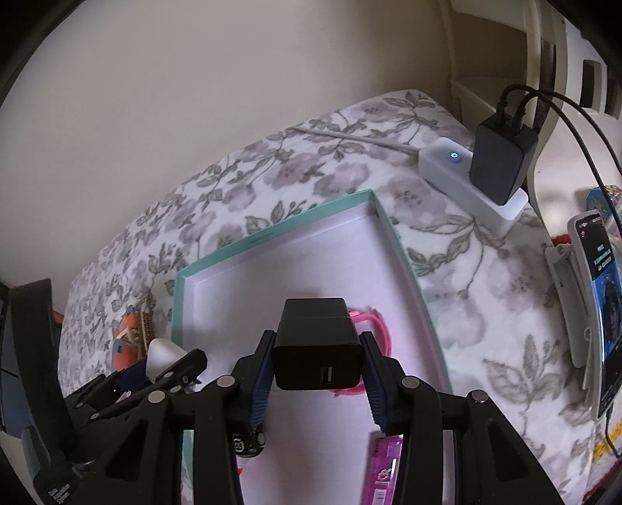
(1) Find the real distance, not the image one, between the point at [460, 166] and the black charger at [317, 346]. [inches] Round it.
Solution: 8 in
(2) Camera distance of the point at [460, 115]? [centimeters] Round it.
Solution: 33 cm
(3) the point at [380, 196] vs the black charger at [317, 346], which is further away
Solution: The point at [380, 196]
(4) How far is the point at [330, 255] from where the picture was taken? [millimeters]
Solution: 216 mm
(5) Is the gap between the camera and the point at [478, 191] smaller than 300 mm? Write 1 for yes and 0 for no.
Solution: 1
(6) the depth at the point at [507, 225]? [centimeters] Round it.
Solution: 15 cm
